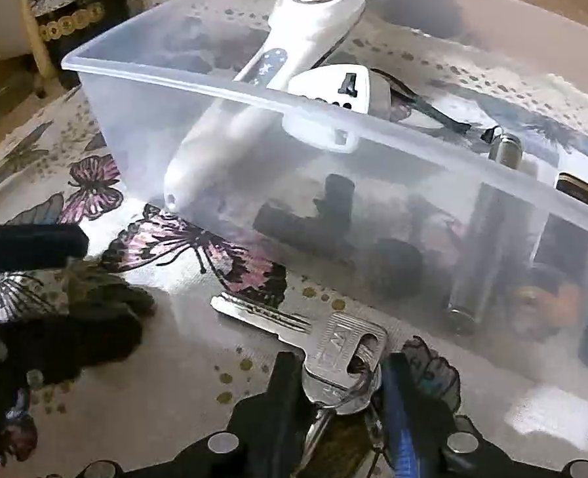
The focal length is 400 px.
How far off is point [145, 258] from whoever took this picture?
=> I'd estimate 6.1 inches.
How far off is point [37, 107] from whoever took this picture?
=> I'd estimate 10.7 inches.
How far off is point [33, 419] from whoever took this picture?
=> I'd estimate 4.5 inches.
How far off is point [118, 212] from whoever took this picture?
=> I'd estimate 6.8 inches.
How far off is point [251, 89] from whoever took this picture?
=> I'd estimate 3.5 inches.
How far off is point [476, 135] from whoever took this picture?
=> I'd estimate 7.7 inches.
